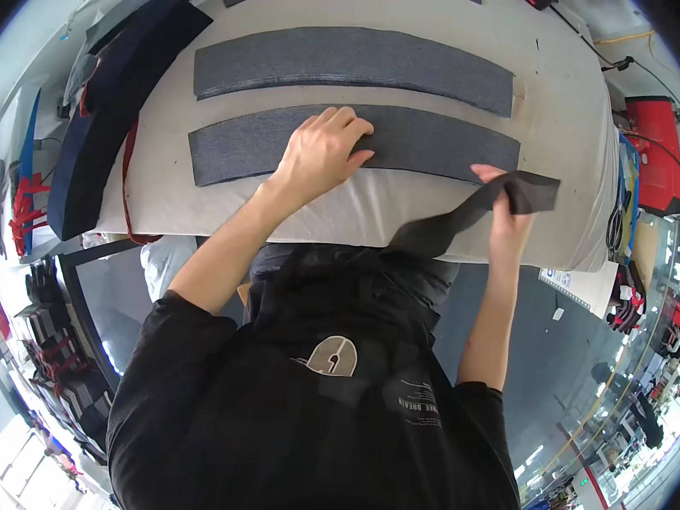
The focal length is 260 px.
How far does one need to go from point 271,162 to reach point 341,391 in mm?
290

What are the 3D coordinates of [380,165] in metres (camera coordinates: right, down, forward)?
(0.054, -0.119, 0.331)

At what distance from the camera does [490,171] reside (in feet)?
0.862

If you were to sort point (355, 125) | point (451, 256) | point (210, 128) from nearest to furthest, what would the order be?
point (355, 125) → point (210, 128) → point (451, 256)

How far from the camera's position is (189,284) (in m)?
0.275

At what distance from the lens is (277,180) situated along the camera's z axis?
280 millimetres

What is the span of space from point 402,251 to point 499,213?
0.173 m

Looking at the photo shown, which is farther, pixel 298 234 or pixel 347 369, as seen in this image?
pixel 298 234

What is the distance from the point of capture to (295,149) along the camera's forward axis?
28.1 cm

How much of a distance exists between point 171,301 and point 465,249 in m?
0.425

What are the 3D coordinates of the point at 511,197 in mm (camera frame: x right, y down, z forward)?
(200, -68, 252)

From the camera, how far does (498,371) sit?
296mm

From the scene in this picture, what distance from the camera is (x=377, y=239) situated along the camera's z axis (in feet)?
1.264

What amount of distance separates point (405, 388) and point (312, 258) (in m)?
0.256

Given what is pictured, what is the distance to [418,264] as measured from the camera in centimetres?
42.4

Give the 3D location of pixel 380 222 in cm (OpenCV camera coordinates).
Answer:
(5.8, -4.7, 37.6)

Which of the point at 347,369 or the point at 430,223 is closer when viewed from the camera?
the point at 347,369

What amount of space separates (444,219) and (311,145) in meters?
0.223

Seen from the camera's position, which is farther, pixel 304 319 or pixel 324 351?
pixel 304 319

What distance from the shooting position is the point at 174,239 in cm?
94.9

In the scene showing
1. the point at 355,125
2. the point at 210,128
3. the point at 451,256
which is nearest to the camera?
the point at 355,125

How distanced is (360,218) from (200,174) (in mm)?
248

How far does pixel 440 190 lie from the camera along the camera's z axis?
1.174ft
